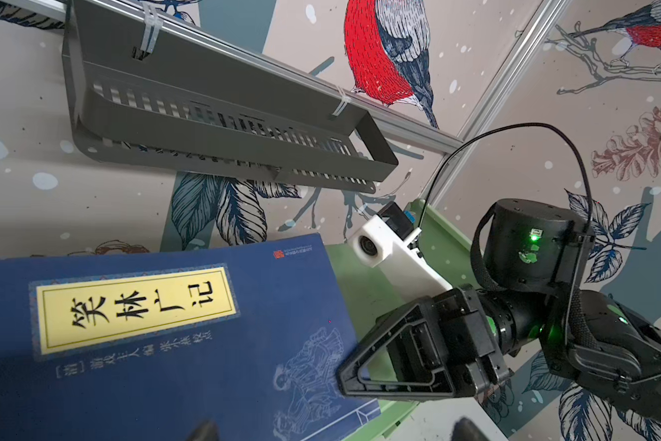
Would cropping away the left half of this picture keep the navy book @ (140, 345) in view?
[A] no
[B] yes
A

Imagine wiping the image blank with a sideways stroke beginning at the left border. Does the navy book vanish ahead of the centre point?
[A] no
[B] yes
B

